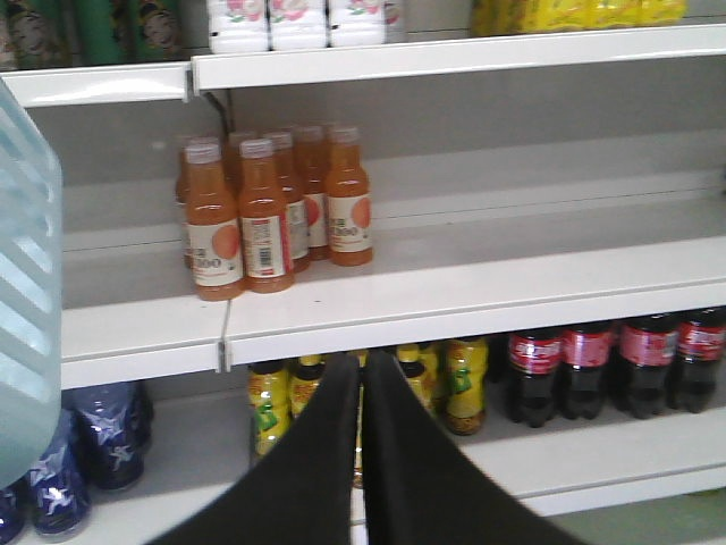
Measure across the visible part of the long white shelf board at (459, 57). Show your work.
Physical size ≈ 2.9 cm
Opposite edges: (458, 40), (460, 71)
Size in the image = √((460 - 458)² + (71 - 40)²) = 31 px
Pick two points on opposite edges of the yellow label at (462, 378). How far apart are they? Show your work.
Physical size ≈ 5.1 cm
Opposite edges: (449, 378), (482, 378)
Size in the image = 482 - 449 = 33 px
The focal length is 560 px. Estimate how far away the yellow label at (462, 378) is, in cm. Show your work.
Depth = focal length · physical size / size in the image = 560 · 5.1 / 33 = 86.5 cm
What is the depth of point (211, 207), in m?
0.691
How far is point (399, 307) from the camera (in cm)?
68.5
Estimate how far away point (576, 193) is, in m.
1.018
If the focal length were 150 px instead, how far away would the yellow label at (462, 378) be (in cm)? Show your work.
Depth = focal length · physical size / size in the image = 150 · 5.1 / 33 = 23.2 cm
